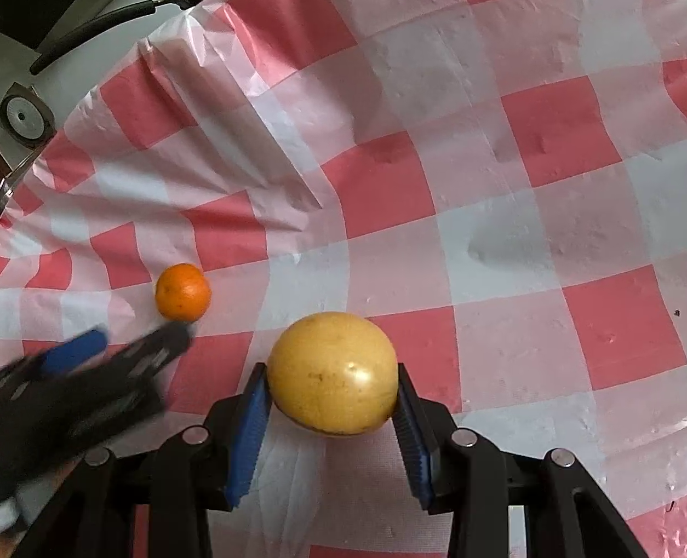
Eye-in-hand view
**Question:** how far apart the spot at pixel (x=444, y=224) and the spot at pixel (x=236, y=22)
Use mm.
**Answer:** Roughly 155 mm.

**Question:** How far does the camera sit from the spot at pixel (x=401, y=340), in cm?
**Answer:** Depth: 15.6 cm.

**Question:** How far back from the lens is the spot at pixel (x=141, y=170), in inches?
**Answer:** Approximately 7.7 in.

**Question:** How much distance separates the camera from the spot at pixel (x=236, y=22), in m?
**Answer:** It's 0.126 m away.

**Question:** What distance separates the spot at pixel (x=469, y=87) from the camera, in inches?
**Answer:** It's roughly 5.7 in from the lens.

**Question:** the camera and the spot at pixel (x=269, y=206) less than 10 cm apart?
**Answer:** no

